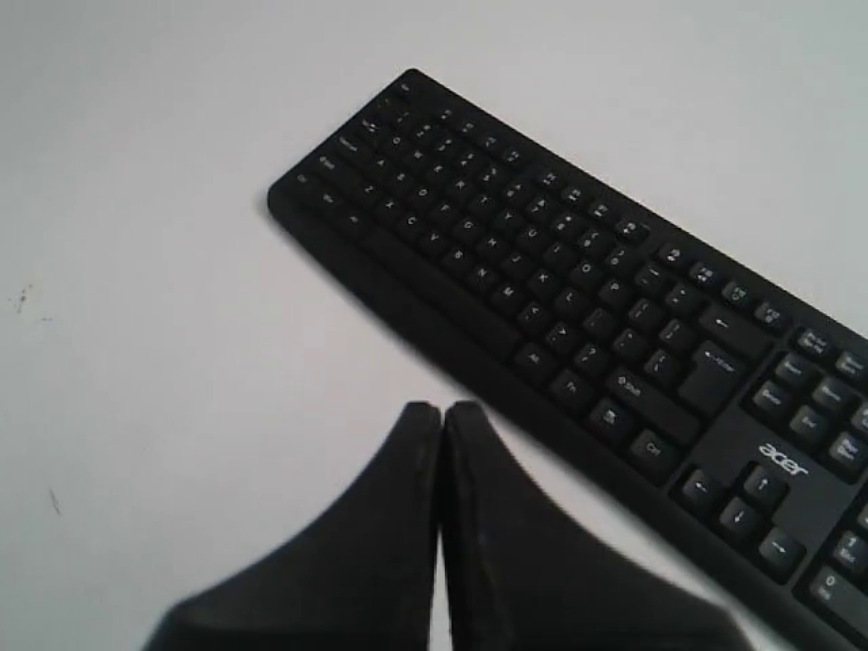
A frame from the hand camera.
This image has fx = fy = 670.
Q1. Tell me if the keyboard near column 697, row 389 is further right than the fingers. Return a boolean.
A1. True

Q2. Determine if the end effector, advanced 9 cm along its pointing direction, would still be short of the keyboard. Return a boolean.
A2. True

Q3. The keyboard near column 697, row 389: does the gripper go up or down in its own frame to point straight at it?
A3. Down

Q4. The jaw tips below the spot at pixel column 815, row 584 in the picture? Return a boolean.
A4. False

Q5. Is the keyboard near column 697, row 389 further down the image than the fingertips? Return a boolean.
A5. False

